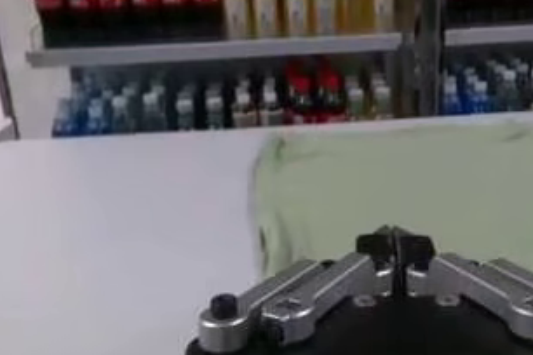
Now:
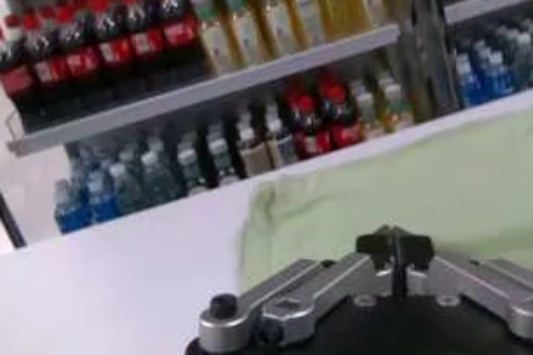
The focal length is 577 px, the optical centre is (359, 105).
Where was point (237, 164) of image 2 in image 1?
[228, 124]
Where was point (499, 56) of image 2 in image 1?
[483, 85]
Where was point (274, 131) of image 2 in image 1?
[268, 102]
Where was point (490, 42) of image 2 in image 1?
[479, 71]
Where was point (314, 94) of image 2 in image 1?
[311, 78]
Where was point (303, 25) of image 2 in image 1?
[317, 14]
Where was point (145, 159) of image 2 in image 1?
[146, 98]
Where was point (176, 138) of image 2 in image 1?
[177, 87]
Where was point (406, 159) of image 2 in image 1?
[388, 140]
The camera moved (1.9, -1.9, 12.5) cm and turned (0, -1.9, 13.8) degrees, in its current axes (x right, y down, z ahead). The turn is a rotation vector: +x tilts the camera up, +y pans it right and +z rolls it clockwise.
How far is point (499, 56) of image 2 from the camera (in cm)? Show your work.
Same point in image 1: (483, 85)
Lens distortion: small
Corrected for the turn = (483, 85) rotated by (0, 1.9, -13.8) degrees = (495, 53)
Disparity in x = 495 - 499 = -4 px, too small to triangulate
Depth by eye ~ 140.1 cm
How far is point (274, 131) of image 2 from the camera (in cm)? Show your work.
Same point in image 1: (268, 102)
Lens distortion: small
Corrected for the turn = (268, 102) rotated by (0, 1.9, -13.8) degrees = (289, 121)
Disparity in x = 289 - 274 = 15 px
Pixels from centre = 289 - 359 = -70 px
Depth = (focal length * move right - pixels from centre * move ahead) / disparity = (577 * 1.9 - (-70) * 12.5) / 15 = (1096.3 - (-875)) / 15 = 1971.3 / 15 = 131.4 cm
